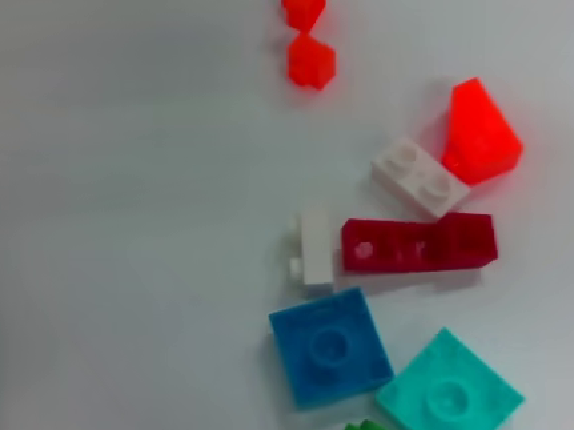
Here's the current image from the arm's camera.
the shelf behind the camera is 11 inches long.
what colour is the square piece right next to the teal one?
it's blue.
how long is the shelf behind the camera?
11 inches
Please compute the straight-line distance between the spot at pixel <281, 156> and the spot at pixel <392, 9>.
Approximately 3.0 inches
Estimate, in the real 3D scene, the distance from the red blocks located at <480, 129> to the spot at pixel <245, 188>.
Approximately 3.3 inches
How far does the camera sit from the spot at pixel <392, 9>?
Approximately 12.8 inches
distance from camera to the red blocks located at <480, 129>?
Approximately 11.3 inches
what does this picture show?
a handful of small plastic bricks and pieces in red, white, blue, teal and green are scattered on a pale grey surface.
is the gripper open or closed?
can't tell, it's not clearly visible
